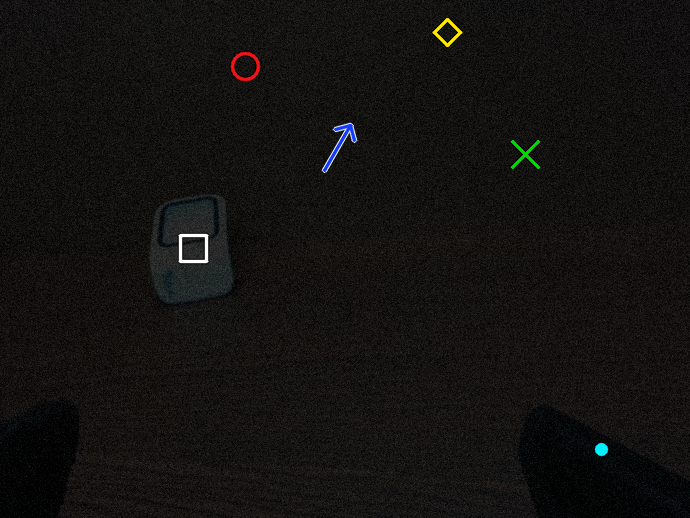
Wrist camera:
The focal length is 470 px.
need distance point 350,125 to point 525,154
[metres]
roughly 0.21 m

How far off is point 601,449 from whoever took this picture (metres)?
roughly 0.08 m

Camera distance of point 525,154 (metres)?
roughly 0.57 m

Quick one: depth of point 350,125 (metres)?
roughly 0.58 m

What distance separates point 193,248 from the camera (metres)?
roughly 0.49 m

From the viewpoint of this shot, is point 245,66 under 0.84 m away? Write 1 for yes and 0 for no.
1

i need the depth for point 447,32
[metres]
roughly 0.52 m

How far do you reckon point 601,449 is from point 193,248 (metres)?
roughly 0.47 m

